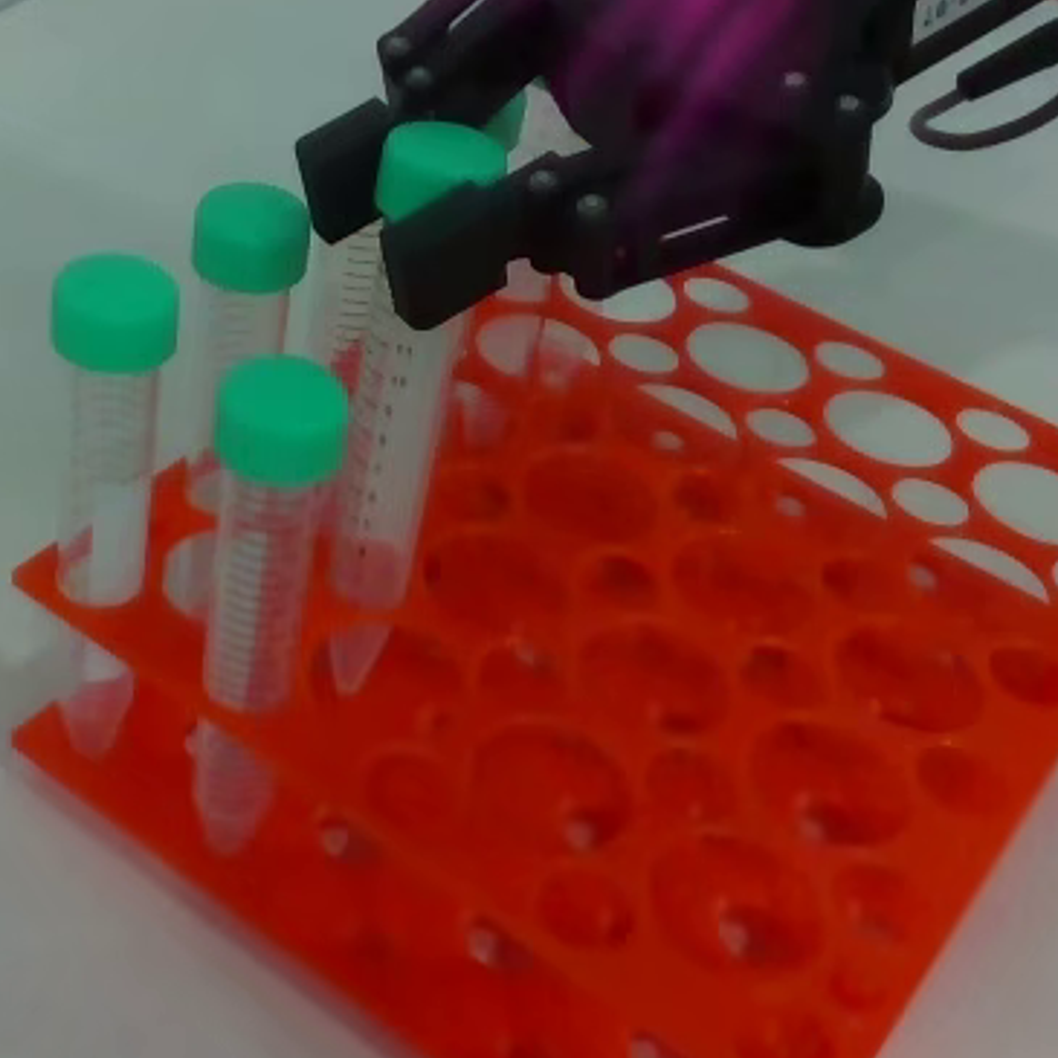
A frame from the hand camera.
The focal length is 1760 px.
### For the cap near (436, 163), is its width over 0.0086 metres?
Yes

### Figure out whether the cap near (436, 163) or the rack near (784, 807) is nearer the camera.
The cap

